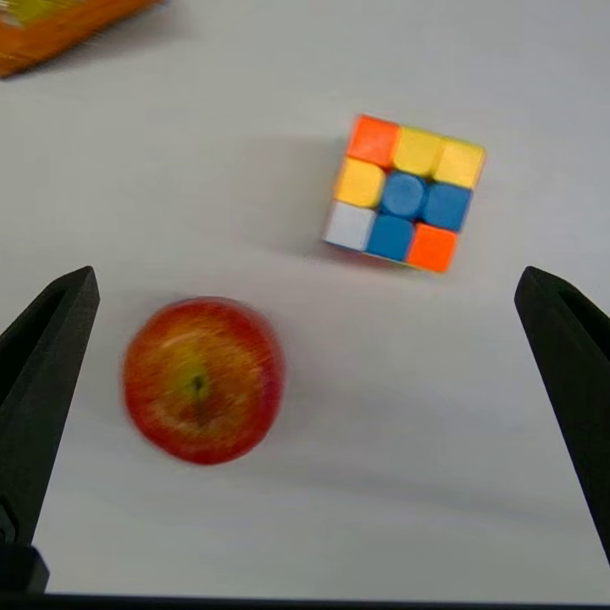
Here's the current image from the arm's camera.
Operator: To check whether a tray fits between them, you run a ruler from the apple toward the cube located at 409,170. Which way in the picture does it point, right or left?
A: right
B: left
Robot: A: right
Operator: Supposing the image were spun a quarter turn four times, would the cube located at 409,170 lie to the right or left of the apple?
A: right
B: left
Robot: A: right
